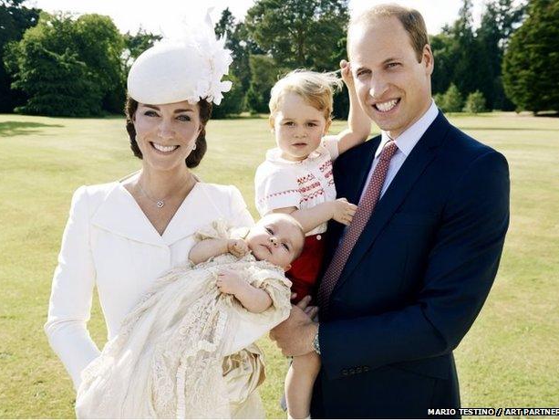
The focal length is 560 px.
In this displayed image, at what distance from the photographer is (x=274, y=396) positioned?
5363 mm

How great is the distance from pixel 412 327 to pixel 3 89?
62.1 m

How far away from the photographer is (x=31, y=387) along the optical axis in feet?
18.1

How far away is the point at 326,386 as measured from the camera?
2828 mm

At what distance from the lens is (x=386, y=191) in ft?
8.59

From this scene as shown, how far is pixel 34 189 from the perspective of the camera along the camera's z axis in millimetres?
15047

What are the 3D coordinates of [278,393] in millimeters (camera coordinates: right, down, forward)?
(-9, 1773, 5387)

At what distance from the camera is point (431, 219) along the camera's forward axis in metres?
2.44

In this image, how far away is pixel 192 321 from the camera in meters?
2.47

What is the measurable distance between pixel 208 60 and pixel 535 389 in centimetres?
465

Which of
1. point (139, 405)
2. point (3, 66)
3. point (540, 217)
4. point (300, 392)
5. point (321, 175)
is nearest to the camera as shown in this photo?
point (139, 405)

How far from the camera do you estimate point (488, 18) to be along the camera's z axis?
75.1 meters

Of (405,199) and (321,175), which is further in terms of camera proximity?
(321,175)

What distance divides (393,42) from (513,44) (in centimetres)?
6286

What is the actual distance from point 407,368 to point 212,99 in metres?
1.66

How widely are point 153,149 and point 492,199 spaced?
161 centimetres

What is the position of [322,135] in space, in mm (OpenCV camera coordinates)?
(272, -472, 3544)

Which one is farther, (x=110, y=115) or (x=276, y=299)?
(x=110, y=115)

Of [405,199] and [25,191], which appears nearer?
[405,199]

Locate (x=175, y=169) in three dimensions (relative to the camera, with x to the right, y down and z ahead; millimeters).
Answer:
(-549, -214, 2953)

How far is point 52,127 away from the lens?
35.6 metres

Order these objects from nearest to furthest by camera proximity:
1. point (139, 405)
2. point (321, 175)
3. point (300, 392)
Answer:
point (139, 405), point (300, 392), point (321, 175)

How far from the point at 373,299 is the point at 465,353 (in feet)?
13.9
